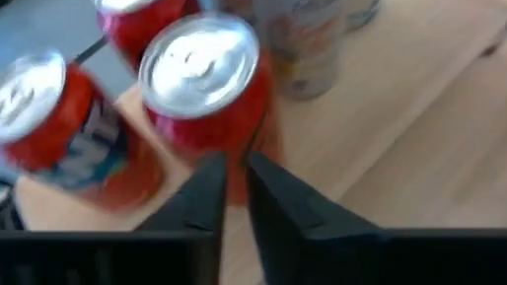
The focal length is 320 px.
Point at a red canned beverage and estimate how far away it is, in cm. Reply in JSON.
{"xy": [48, 121], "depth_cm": 15.8}
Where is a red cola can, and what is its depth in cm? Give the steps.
Position in the image: (206, 77)
Endpoints: (174, 147), (264, 54)
Apparent size = sqrt((264 - 174)**2 + (147 - 54)**2) = 129 px
True size ~ 5.9 cm
Distance from the camera = focal length * true size / apparent size = 320 * 5.9 / 129 = 14.6 cm
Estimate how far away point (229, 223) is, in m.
0.222
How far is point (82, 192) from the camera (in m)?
0.196
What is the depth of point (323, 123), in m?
0.242
